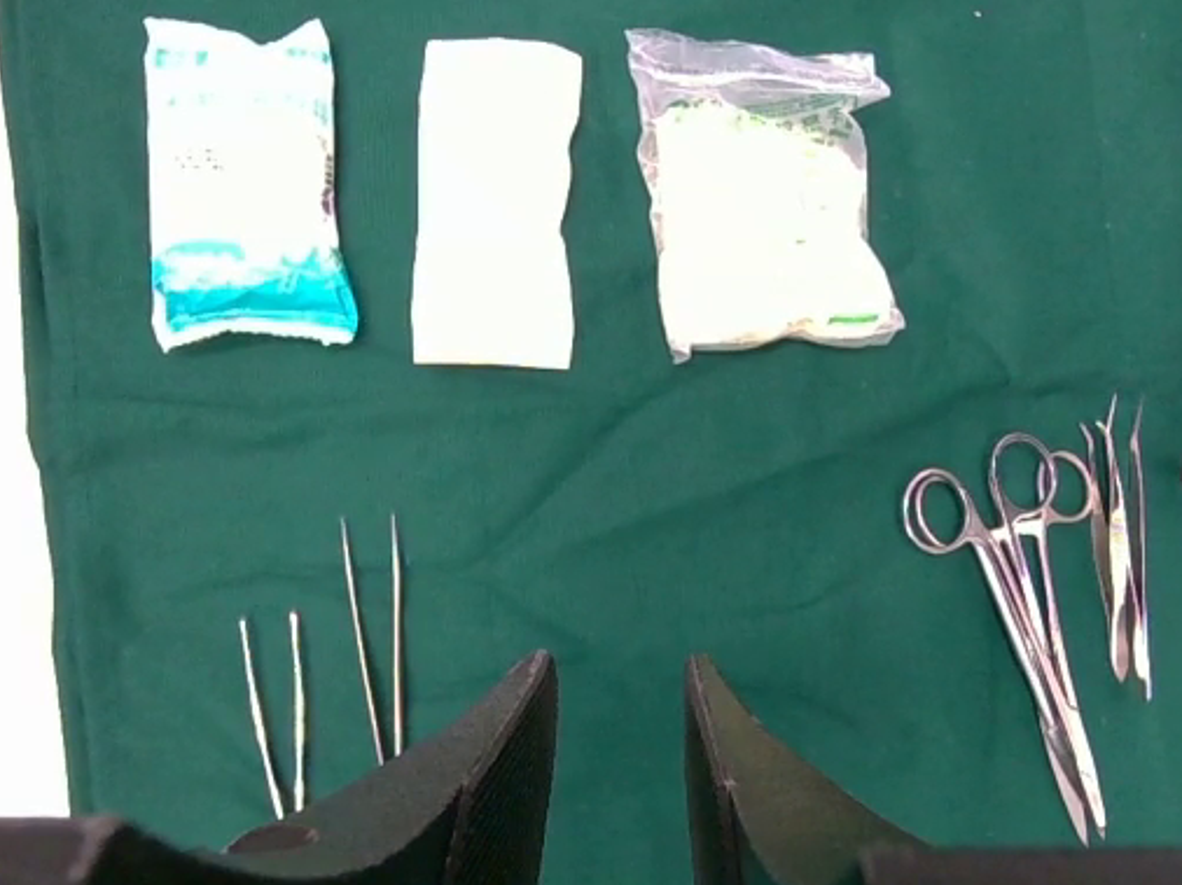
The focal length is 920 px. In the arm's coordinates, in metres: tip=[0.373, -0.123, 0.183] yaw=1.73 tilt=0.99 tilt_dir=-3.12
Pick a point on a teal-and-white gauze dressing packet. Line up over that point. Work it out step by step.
Teal-and-white gauze dressing packet: at (244, 227)
Where the gripper would land: (536, 655)
Offset right in the picture: about -0.096 m
Offset up in the picture: about 0.133 m
Picture right, in the arm's axes = (cos(yaw), sin(yaw)) = (cos(1.73), sin(1.73)) = (-0.159, 0.987)
Picture up, in the arm's axes = (-sin(yaw), cos(yaw)) = (-0.987, -0.159)
Move = offset right * picture right + offset up * picture up = -0.096 * (-0.159, 0.987) + 0.133 * (-0.987, -0.159) = (-0.116, -0.116) m
New position = tip + move = (0.373, -0.123) + (-0.116, -0.116) = (0.257, -0.239) m
Distance to move = sqrt((-0.116)^2 + (-0.116)^2) = 0.164 m
Already lined up (within 0.02 m)? 0.164 >= 0.02, so no
